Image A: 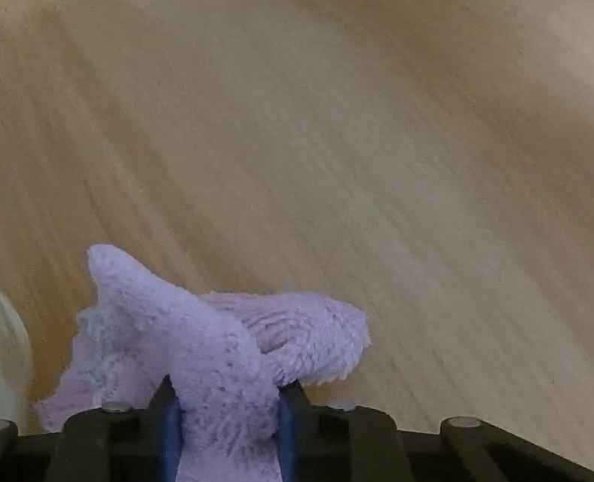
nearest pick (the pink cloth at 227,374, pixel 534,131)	The pink cloth at 227,374.
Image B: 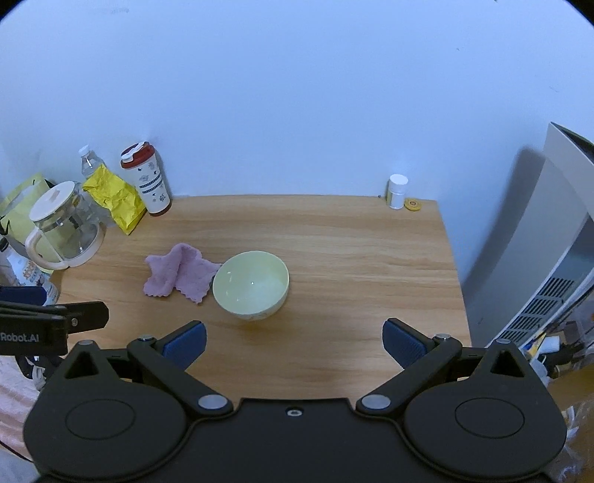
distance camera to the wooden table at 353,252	497 mm.
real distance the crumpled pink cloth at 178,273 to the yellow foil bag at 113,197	286 mm.
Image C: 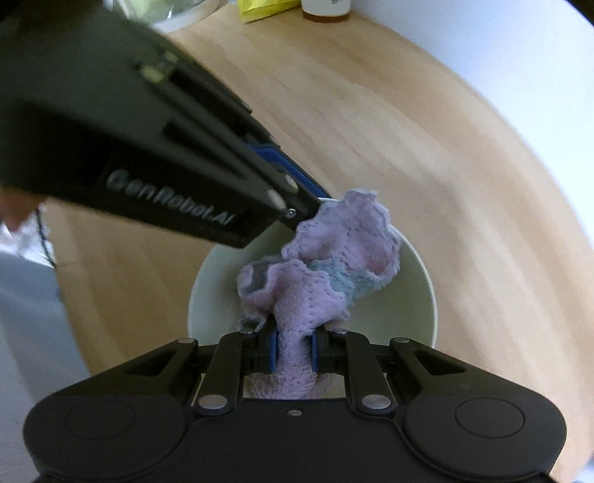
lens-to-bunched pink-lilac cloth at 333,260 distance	111 mm.
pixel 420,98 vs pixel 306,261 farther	Pixel 420,98.
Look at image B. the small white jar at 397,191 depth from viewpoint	525 mm.
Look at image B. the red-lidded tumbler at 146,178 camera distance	545 mm.
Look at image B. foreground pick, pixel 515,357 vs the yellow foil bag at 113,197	Pixel 515,357.
